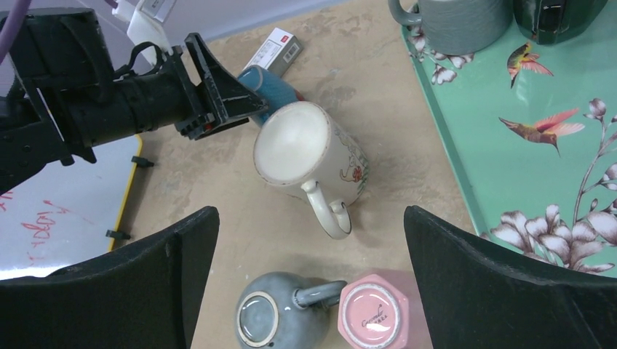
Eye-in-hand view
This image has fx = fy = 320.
Q1. A vertical line starts at the photo's centre and slides sideways. To cross the green tray at <527, 182> before reaching a side edge, which way should it slide, right or left?
A1. right

Q2. Reading the photo row by row from the top, which of the blue mug at <255, 78> or the cream mug at <311, 163> would you reach first?
A2. the blue mug

Q3. For someone facing the lens head-on, which arm, right or left, could reach the green tray at <527, 182> without crossing their body?
A3. left

